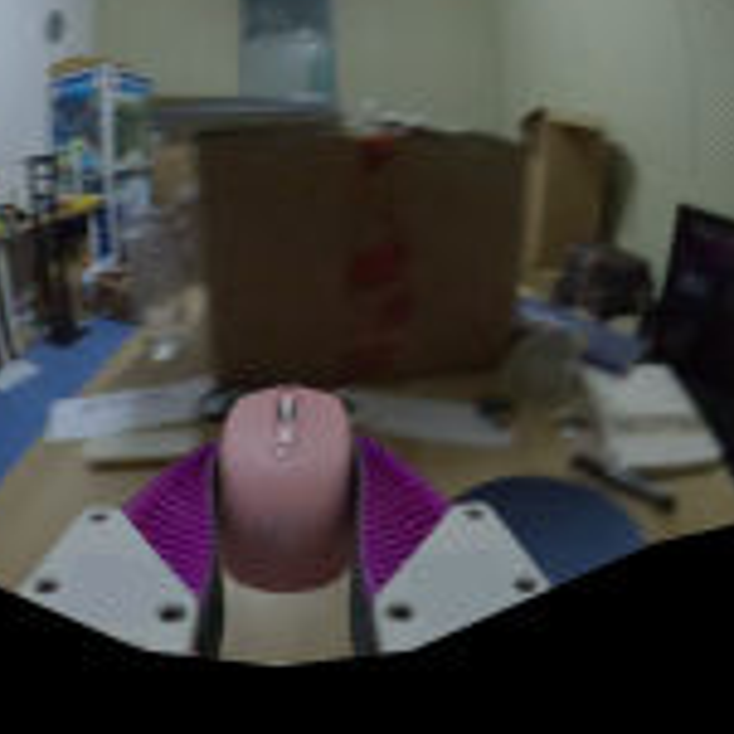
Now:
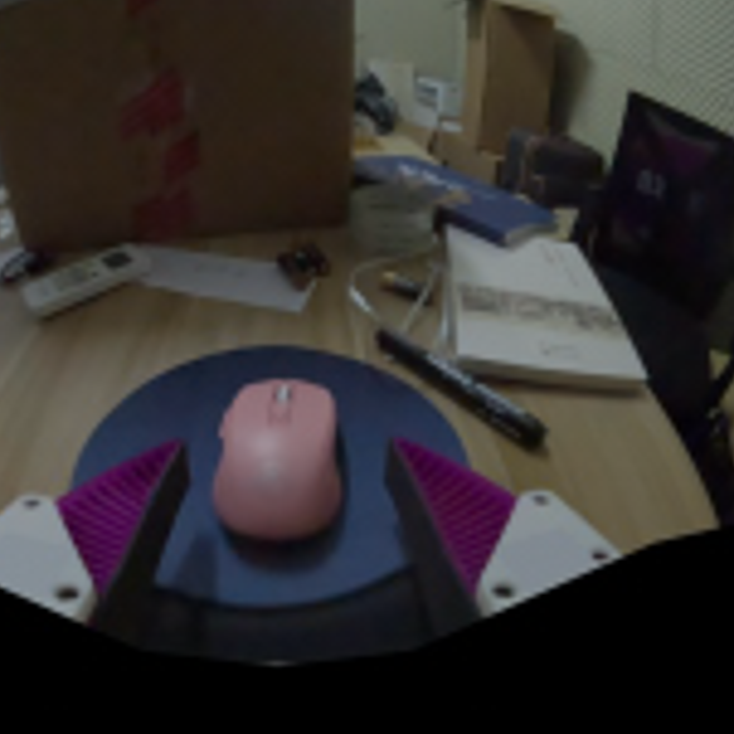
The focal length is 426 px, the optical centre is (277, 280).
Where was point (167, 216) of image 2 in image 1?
[369, 363]
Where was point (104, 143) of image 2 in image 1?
[323, 293]
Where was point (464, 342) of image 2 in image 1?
[624, 456]
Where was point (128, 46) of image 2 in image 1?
[358, 204]
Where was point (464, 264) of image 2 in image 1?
[608, 399]
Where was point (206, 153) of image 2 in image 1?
[413, 309]
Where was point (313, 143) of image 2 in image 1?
[493, 301]
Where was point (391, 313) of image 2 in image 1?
[569, 441]
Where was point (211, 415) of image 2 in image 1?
hidden
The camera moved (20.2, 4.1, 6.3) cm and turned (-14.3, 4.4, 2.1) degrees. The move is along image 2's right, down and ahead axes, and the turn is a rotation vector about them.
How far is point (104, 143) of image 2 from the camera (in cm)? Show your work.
Same point in image 1: (323, 293)
Lens distortion: too large to triangulate
Depth ≈ 41.7 cm
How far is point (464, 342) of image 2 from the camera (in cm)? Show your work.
Same point in image 1: (624, 456)
Lens distortion: too large to triangulate
Depth ≈ 28.5 cm
